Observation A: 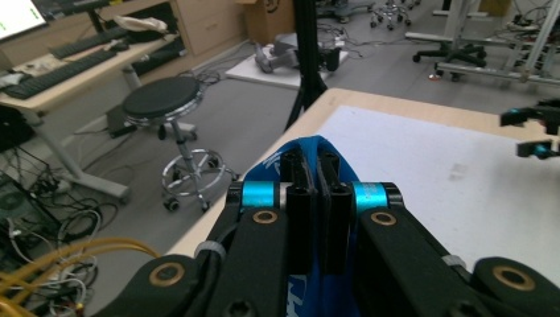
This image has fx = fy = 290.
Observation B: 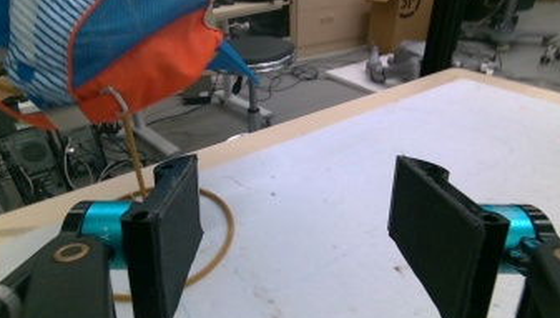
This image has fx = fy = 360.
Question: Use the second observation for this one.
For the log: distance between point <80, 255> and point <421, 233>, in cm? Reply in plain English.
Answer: Straight line: 7.7 centimeters.

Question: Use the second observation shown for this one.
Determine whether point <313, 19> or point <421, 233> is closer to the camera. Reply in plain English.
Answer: Point <421, 233>.

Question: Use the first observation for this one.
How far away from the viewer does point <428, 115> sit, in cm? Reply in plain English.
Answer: Approximately 67.8 centimeters.

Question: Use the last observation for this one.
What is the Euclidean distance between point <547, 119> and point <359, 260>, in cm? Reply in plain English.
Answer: My estimate is 43.5 centimeters.

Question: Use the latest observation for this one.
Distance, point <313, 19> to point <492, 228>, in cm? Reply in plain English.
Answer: My estimate is 313.7 centimeters.

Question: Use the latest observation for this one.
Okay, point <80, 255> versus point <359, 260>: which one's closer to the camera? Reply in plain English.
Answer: Point <80, 255> is in front.

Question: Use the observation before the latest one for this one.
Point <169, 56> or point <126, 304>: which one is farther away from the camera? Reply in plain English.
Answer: I'd go with point <169, 56>.

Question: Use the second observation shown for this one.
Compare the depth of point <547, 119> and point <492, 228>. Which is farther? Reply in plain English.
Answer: The farther one is point <547, 119>.

